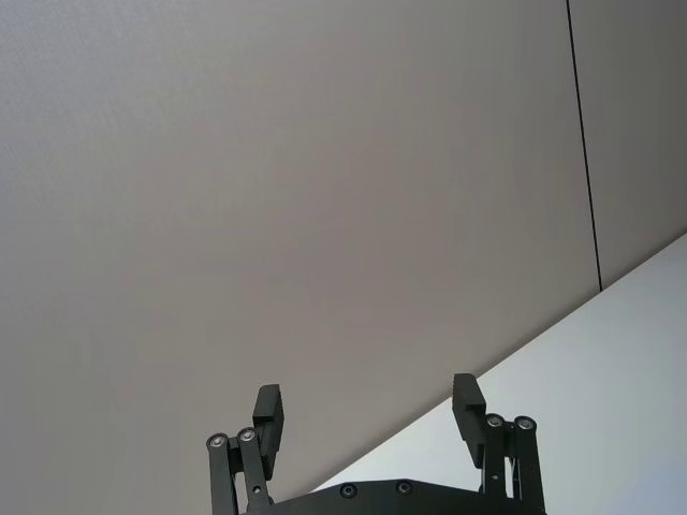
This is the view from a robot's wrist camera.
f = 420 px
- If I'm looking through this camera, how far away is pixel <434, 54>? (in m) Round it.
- Estimated at 0.36 meters.
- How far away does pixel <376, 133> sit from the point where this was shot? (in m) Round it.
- Depth: 0.35 meters.
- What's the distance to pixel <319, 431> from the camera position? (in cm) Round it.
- About 40 centimeters from the camera.
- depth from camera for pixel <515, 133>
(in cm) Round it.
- It's about 42 centimeters away.
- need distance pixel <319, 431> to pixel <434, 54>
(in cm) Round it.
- Roughly 35 centimeters in a straight line.
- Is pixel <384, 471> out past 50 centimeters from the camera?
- no
